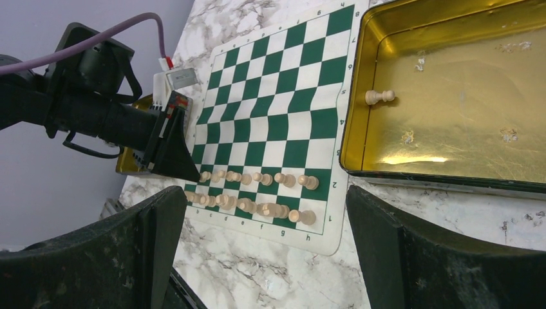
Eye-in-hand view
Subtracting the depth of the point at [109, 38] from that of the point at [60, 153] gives 31.3 cm.
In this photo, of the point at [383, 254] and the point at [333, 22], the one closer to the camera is the point at [383, 254].
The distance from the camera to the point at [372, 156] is 29.0 cm.
